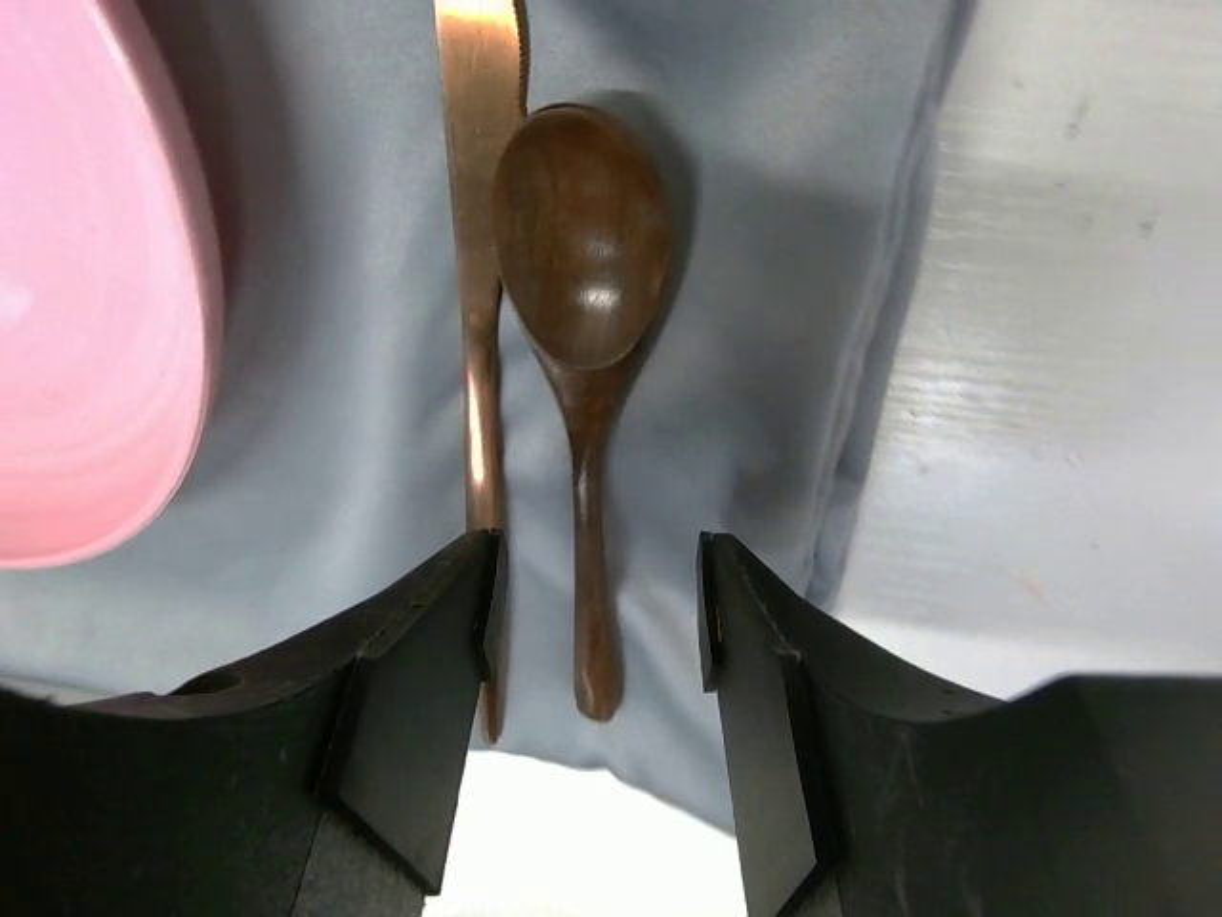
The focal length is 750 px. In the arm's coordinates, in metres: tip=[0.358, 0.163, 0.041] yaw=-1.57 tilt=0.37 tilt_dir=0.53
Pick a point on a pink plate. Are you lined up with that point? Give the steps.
Pink plate: pixel (107, 234)
Where the gripper would land: (621, 488)
Error right in the picture ≈ -0.108 m
Error up in the picture ≈ 0.052 m
Picture right, in the arm's axes = (cos(yaw), sin(yaw)) = (cos(-1.57), sin(-1.57)) = (0.001, -1.000)
Picture up, in the arm's axes = (-sin(yaw), cos(yaw)) = (1.000, 0.001)
Move = error right * picture right + error up * picture up = -0.108 * (0.001, -1.000) + 0.052 * (1.000, 0.001) = (0.052, 0.108) m
Target = tip + move = (0.358, 0.163) + (0.052, 0.108) = (0.410, 0.271) m
Distance to move = sqrt(0.052^2 + 0.108^2) = 0.120 m
Lined up (within 0.02 m)? 0.120 >= 0.02, so no
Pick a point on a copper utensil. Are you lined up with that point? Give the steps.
Copper utensil: pixel (482, 46)
Where the gripper would land: (621, 488)
Error right in the picture ≈ -0.023 m
Error up in the picture ≈ 0.087 m
Picture right, in the arm's axes = (cos(yaw), sin(yaw)) = (cos(-1.57), sin(-1.57)) = (0.001, -1.000)
Picture up, in the arm's axes = (-sin(yaw), cos(yaw)) = (1.000, 0.001)
Move = error right * picture right + error up * picture up = -0.023 * (0.001, -1.000) + 0.087 * (1.000, 0.001) = (0.087, 0.023) m
Target = tip + move = (0.358, 0.163) + (0.087, 0.023) = (0.445, 0.186) m
Distance to move = sqrt(0.087^2 + 0.023^2) = 0.090 m
Lined up (within 0.02 m)? 0.090 >= 0.02, so no
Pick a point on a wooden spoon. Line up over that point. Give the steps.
Wooden spoon: pixel (579, 195)
Where the gripper would land: (621, 488)
Error right in the picture ≈ -0.004 m
Error up in the picture ≈ 0.066 m
Picture right, in the arm's axes = (cos(yaw), sin(yaw)) = (cos(-1.57), sin(-1.57)) = (0.001, -1.000)
Picture up, in the arm's axes = (-sin(yaw), cos(yaw)) = (1.000, 0.001)
Move = error right * picture right + error up * picture up = -0.004 * (0.001, -1.000) + 0.066 * (1.000, 0.001) = (0.066, 0.004) m
Target = tip + move = (0.358, 0.163) + (0.066, 0.004) = (0.424, 0.167) m
Distance to move = sqrt(0.066^2 + 0.004^2) = 0.066 m
Already lined up (within 0.02 m)? 0.066 >= 0.02, so no
